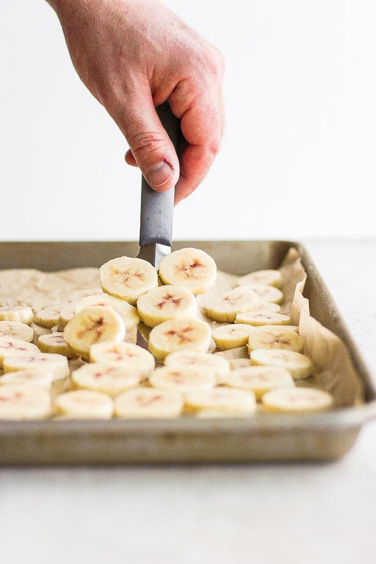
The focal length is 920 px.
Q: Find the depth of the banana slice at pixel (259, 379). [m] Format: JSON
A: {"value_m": 0.415}
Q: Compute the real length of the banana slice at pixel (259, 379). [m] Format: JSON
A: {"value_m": 0.032}
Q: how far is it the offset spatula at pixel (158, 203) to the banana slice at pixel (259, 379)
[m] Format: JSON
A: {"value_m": 0.133}
